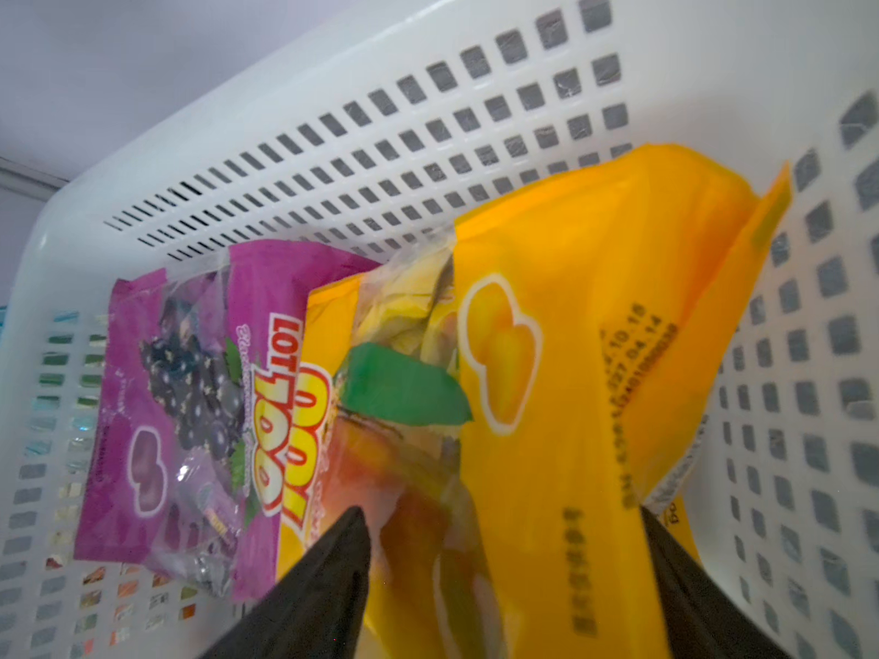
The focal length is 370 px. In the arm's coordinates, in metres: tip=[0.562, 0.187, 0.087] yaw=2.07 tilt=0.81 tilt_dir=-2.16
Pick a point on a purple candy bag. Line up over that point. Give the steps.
Purple candy bag: at (173, 513)
Spot straight below the gripper: (493, 532)
Gap right in the picture ≈ -0.155 m
Gap up in the picture ≈ -0.012 m, after correcting for the viewing angle (in raw pixels, the point is above the landing spot)
Picture right, in the arm's axes = (cos(yaw), sin(yaw)) = (cos(2.07), sin(2.07)) = (-0.479, 0.878)
Picture up, in the arm's axes = (-sin(yaw), cos(yaw)) = (-0.878, -0.479)
Move = gap right × picture right + gap up × picture up = -0.155 × (-0.479, 0.878) + (-0.012) × (-0.878, -0.479) = (0.085, -0.130) m
Goal = tip + move = (0.562, 0.187) + (0.085, -0.130) = (0.647, 0.057) m
Distance to move = √(0.085² + (-0.130)²) = 0.155 m
Lined up before the move (within 0.02 m)? 0.155 ≥ 0.02, so no
